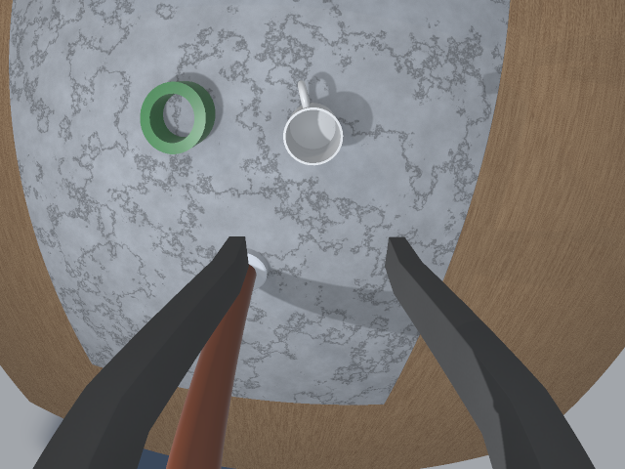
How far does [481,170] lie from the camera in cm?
134.9

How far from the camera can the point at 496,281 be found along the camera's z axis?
1.690 m

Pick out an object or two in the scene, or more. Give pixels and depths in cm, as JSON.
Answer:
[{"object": "mug", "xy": [312, 132], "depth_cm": 45.4}]

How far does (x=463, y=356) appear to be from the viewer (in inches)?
2.95

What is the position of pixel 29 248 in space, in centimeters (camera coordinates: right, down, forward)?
(-209.5, 10.5, 157.2)

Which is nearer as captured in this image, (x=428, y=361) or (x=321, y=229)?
(x=321, y=229)

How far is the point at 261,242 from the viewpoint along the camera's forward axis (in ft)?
1.813

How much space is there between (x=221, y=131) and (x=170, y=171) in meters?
0.119

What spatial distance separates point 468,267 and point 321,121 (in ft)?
5.028

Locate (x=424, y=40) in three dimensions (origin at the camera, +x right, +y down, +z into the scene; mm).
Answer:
(172, -299, 382)

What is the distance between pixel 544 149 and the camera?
1276 millimetres

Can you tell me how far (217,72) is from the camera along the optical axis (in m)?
0.409

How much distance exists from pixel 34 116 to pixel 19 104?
0.066 meters

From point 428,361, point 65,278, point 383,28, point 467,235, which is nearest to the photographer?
point 383,28

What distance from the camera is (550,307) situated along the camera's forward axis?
1839mm

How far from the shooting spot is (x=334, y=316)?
0.640 meters

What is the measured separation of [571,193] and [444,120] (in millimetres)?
1675

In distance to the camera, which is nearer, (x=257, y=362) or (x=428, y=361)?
(x=257, y=362)
